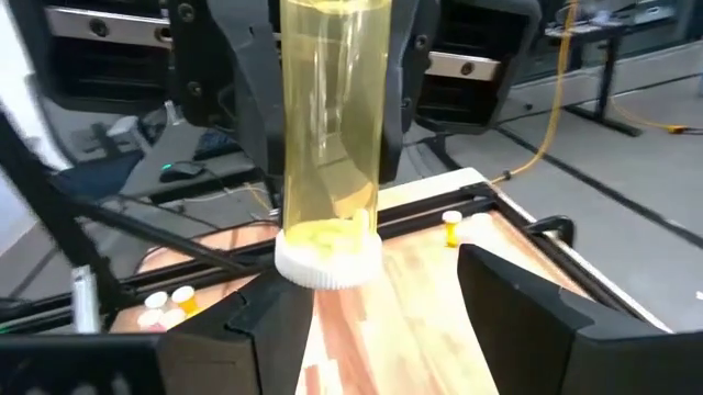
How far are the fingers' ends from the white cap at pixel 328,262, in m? The white cap at pixel 328,262 is 0.033 m away.
